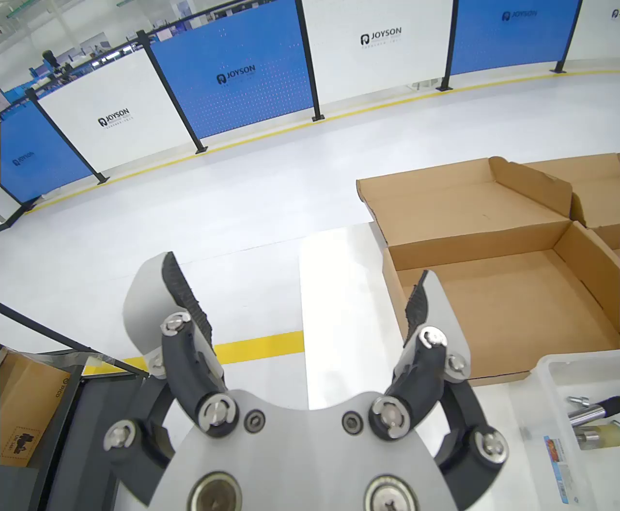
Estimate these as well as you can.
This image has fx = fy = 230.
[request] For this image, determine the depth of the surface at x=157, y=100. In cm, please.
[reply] 232.4
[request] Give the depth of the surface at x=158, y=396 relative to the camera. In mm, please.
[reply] 78
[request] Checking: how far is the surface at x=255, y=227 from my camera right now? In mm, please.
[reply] 1595
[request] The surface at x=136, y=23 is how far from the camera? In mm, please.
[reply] 2119
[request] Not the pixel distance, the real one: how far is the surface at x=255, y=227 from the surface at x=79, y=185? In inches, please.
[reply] 113.8
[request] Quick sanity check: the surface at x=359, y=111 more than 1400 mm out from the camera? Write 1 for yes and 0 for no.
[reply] 1
